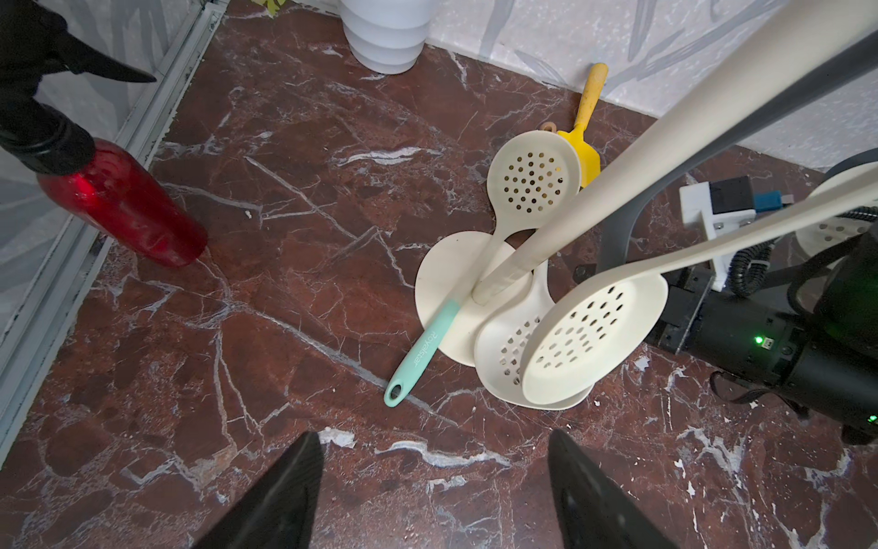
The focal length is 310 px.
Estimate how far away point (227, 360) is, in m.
0.26
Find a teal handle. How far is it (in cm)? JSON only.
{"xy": [416, 361], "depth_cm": 27.9}
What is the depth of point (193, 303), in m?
0.27
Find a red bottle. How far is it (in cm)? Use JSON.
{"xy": [111, 193], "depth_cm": 19.4}
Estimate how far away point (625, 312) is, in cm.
19.0
